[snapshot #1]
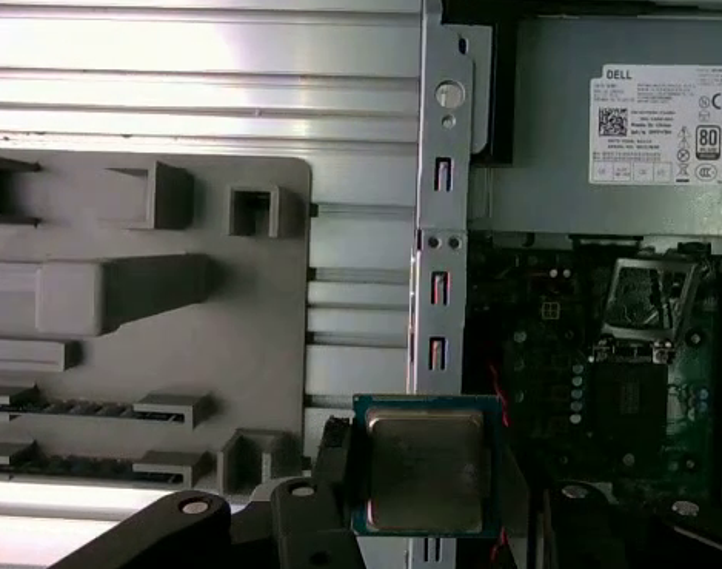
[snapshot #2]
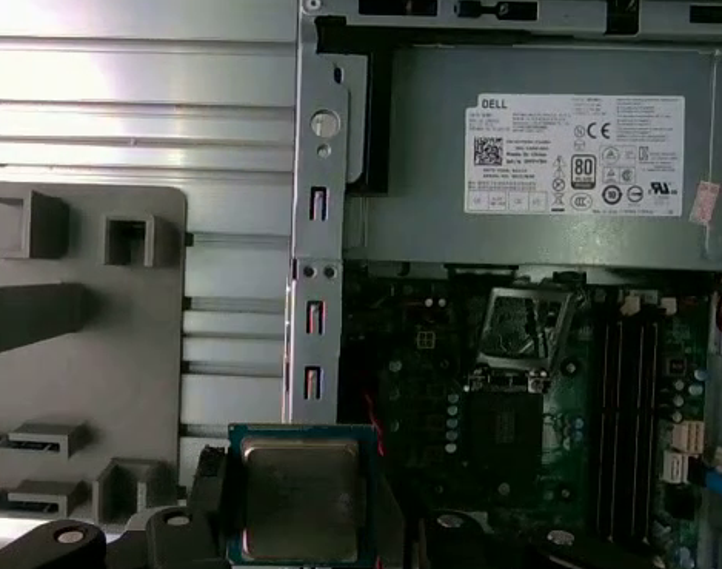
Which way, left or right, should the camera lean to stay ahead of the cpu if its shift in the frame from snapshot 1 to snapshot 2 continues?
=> left
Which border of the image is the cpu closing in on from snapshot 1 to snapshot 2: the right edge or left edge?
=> left edge
